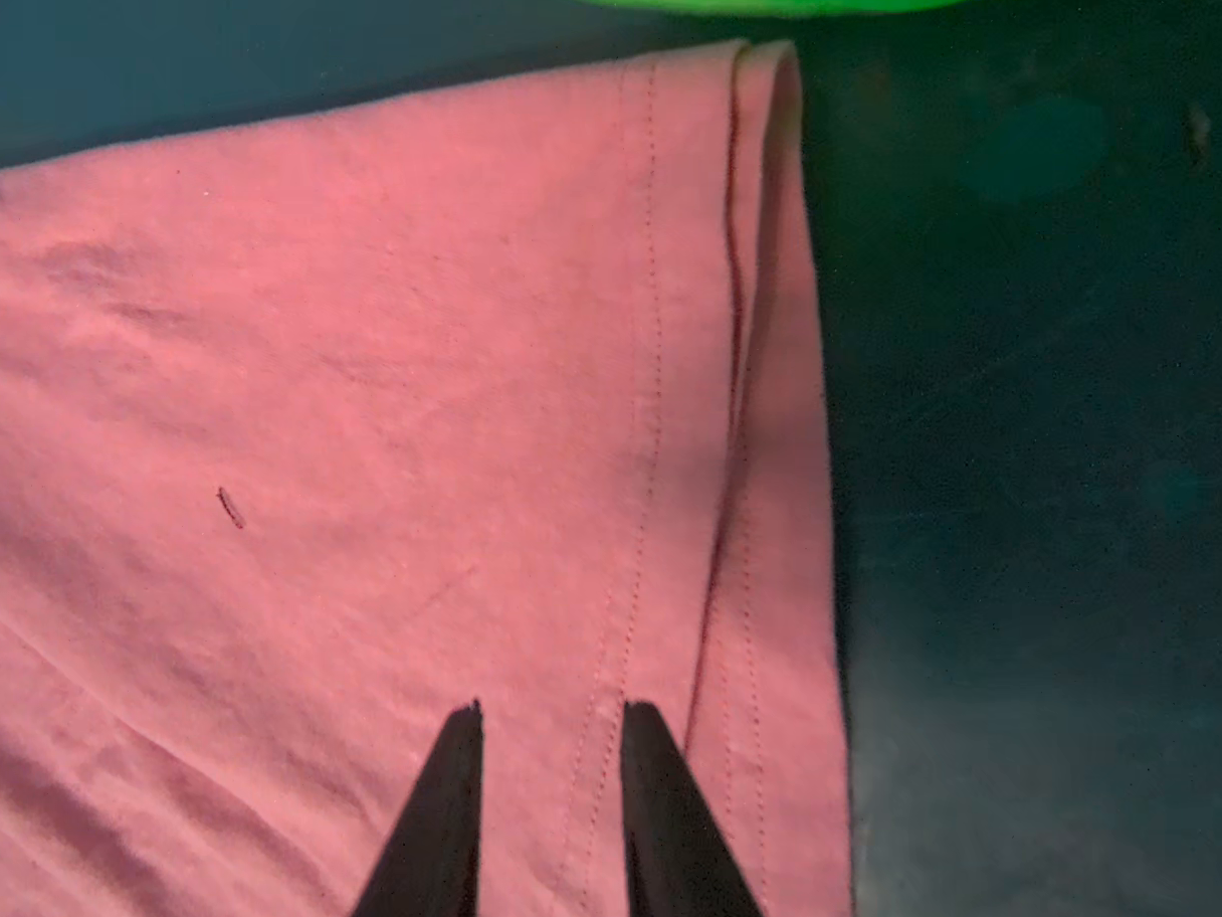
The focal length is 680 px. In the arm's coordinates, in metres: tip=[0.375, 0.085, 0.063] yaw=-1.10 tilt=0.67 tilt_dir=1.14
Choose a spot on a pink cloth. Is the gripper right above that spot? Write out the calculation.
Pink cloth: at (186, 455)
Going straight down, the gripper lands at: (639, 641)
Gap right in the image ≈ -0.131 m
Gap up in the image ≈ 0.032 m
Image right, in the arm's axes = (cos(yaw), sin(yaw)) = (cos(-1.10), sin(-1.10)) = (0.454, -0.891)
Image up, in the arm's axes = (-sin(yaw), cos(yaw)) = (0.891, 0.454)
Move = gap right × image right + gap up × image up = -0.131 × (0.454, -0.891) + 0.032 × (0.891, 0.454) = (-0.031, 0.131) m
Goal = tip + move = (0.375, 0.085) + (-0.031, 0.131) = (0.344, 0.216) m
Length of the move = √((-0.031)² + 0.131²) = 0.135 m
Lined up (within 0.02 m)? 0.135 ≥ 0.02, so no
